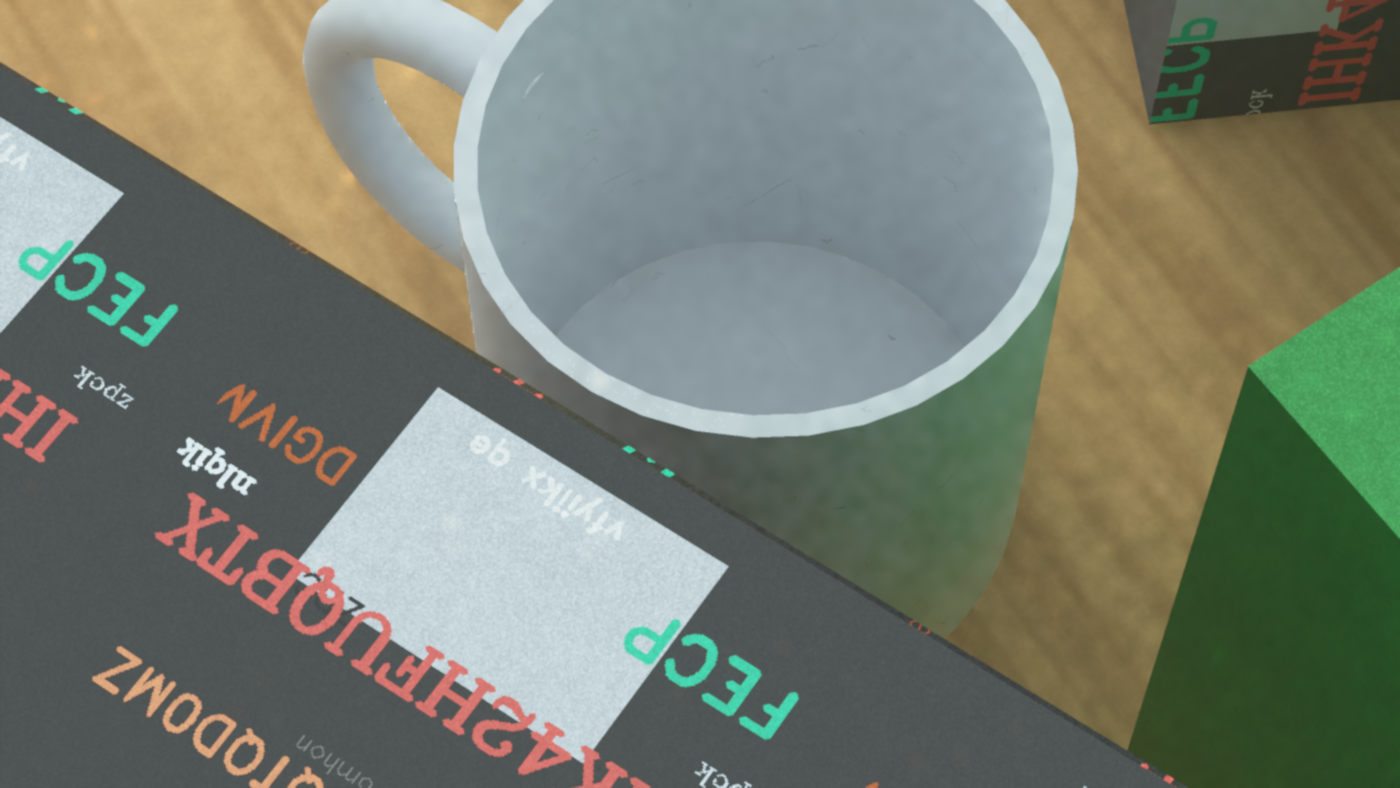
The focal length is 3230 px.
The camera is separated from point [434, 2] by 43 cm.
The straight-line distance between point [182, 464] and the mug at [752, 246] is 25 cm.
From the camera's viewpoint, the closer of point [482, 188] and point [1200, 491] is point [482, 188].
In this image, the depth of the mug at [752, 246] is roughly 50 cm.
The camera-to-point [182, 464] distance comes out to 26 cm.
